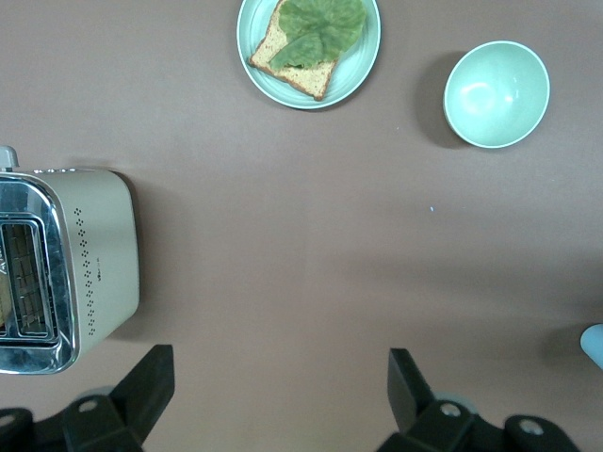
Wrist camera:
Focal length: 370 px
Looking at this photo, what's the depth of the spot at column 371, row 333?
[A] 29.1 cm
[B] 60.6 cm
B
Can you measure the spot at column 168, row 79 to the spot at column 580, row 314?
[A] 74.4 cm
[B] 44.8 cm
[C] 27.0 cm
A
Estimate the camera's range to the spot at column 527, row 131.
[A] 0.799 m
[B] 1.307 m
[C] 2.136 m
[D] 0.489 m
D
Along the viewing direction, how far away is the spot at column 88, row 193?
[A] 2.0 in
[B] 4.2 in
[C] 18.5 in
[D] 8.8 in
C
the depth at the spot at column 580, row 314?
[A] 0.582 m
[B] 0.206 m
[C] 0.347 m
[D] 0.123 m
A
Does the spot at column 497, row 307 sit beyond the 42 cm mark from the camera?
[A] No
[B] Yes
B
